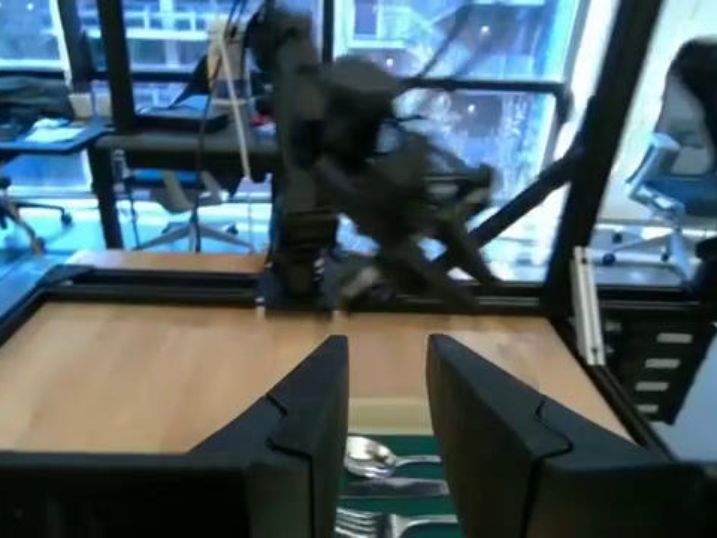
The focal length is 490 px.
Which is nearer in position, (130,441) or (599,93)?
(130,441)

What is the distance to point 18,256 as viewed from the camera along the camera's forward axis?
2.50 m

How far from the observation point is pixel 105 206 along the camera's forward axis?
207.4 centimetres

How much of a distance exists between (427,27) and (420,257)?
3.01 metres

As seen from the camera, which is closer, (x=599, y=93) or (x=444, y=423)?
(x=444, y=423)

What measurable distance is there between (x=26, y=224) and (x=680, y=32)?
361.4 centimetres

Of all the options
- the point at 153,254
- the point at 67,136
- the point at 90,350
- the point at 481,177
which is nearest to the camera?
the point at 481,177

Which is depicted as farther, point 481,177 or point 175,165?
point 175,165

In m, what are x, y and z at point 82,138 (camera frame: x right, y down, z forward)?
(-1.016, -0.483, 1.715)

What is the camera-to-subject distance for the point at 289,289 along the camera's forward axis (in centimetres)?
67.2

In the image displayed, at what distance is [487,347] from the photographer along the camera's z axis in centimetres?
62.8

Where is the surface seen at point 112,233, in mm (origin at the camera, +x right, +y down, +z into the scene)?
(-1121, -161, 2133)

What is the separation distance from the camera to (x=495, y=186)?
444mm

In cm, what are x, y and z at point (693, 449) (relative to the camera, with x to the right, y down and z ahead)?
(99.5, 53.6, 148.3)

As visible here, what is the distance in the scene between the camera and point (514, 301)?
0.71m

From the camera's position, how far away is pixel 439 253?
42.3cm

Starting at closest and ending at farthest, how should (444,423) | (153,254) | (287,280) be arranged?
(444,423) < (287,280) < (153,254)

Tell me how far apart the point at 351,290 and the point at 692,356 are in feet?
1.97

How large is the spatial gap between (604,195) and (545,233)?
0.09 metres

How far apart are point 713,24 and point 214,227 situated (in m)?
2.74

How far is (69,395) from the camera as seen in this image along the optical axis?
49.3 centimetres

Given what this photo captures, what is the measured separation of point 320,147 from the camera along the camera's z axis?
1.481 feet

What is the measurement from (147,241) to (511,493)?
104.16 inches
